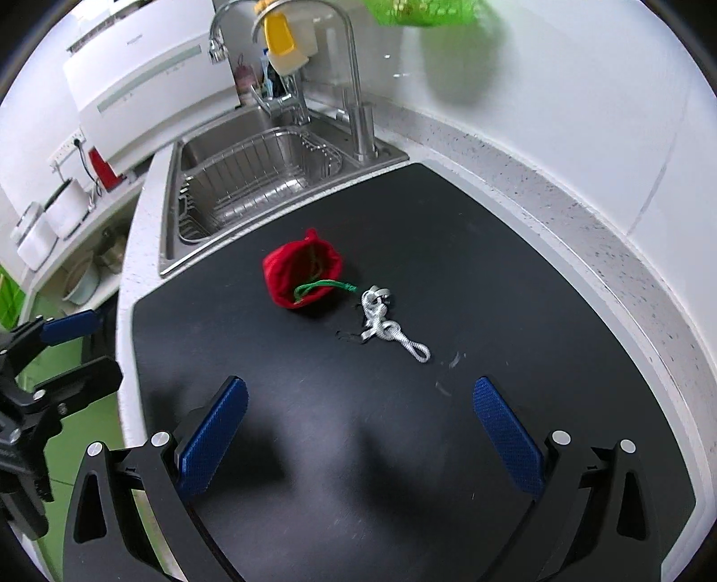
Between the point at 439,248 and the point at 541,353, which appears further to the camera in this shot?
the point at 439,248

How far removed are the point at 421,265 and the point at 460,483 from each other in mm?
193

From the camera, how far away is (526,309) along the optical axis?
0.720ft

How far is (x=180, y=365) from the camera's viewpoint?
0.222 metres

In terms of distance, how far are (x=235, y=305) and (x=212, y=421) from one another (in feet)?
0.639

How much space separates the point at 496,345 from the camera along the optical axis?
0.205 m

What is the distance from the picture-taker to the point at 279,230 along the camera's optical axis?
0.307 metres

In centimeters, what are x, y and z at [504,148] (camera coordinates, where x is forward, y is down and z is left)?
(27.1, -19.6, -18.0)

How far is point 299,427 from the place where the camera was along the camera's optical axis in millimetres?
187

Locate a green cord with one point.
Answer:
[340,284]

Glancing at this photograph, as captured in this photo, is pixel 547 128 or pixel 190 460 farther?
pixel 547 128

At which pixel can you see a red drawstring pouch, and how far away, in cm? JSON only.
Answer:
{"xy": [301, 273], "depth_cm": 21.8}

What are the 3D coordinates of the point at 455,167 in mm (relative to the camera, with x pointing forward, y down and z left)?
(350, -200, -138)

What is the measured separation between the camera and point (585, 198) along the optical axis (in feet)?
0.677

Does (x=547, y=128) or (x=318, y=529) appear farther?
(x=547, y=128)

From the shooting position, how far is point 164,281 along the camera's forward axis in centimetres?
28.9

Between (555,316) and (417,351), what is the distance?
0.140 metres

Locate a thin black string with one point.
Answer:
(340, 334)

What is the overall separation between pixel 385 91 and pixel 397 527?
0.605m

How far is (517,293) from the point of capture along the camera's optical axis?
230 millimetres
